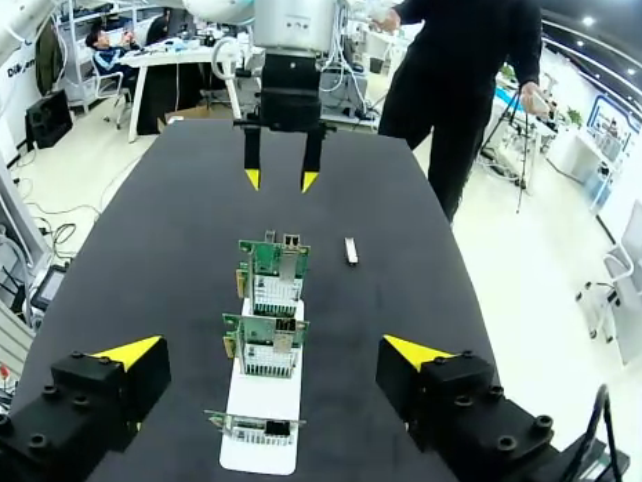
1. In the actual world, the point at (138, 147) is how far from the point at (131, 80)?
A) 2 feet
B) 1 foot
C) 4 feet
A) 2 feet
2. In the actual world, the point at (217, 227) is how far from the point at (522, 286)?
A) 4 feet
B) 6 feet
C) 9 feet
B) 6 feet
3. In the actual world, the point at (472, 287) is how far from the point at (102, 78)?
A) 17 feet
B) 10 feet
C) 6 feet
B) 10 feet
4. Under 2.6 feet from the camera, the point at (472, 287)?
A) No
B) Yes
B) Yes
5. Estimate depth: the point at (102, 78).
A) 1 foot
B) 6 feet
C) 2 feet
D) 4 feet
B) 6 feet
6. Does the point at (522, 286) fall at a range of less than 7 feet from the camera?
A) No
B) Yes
B) Yes
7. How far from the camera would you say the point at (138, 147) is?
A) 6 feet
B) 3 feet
A) 6 feet
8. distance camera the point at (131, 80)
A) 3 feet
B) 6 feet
B) 6 feet
